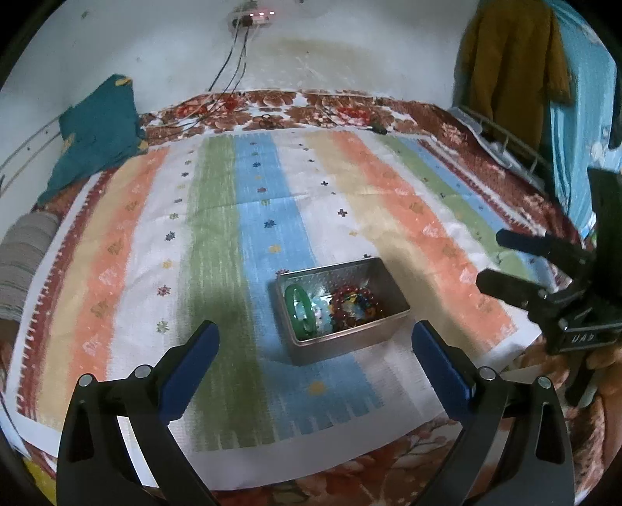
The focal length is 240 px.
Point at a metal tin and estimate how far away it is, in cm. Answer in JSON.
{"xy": [350, 346], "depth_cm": 27.0}
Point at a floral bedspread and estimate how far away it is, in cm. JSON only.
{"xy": [311, 109], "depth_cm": 85.4}
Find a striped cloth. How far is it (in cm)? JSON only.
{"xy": [272, 202], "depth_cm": 46.7}
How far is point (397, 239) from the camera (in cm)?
44.0
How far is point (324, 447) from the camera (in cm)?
19.0
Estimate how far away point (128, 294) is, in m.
0.290
